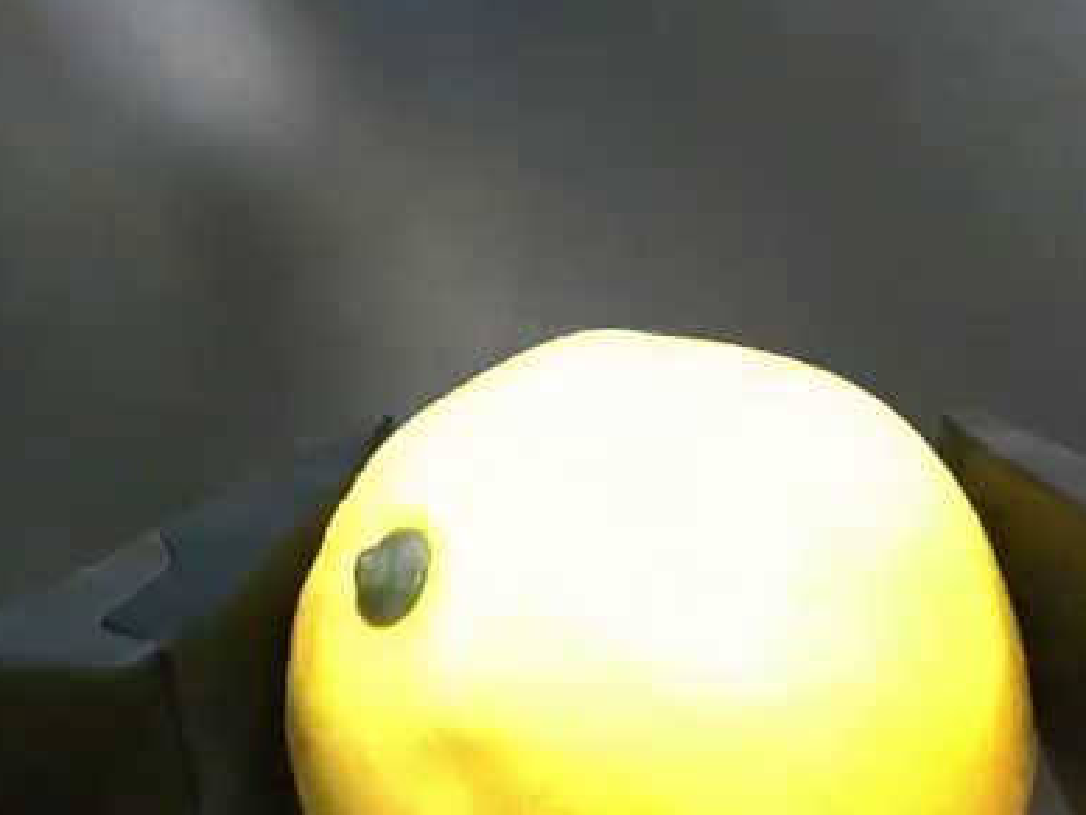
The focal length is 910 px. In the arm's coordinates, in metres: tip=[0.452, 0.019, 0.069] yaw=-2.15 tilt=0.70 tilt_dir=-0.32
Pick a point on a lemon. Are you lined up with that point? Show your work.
Lemon: at (661, 581)
Spot straight below the gripper: (694, 466)
Gap right in the image ~ 0.002 m
Gap up in the image ~ -0.014 m
Image right, in the arm's axes = (cos(yaw), sin(yaw)) = (cos(-2.15), sin(-2.15)) = (-0.547, -0.837)
Image up, in the arm's axes = (-sin(yaw), cos(yaw)) = (0.837, -0.547)
Move = gap right * image right + gap up * image up = 0.002 * (-0.547, -0.837) + (-0.014) * (0.837, -0.547) = (-0.013, 0.006) m
Goal = tip + move = (0.452, 0.019) + (-0.013, 0.006) = (0.439, 0.025) m
Length of the move = sqrt((-0.013)**2 + 0.006**2) = 0.014 m
Lined up (within 0.02 m)? 0.014 < 0.02, so yes
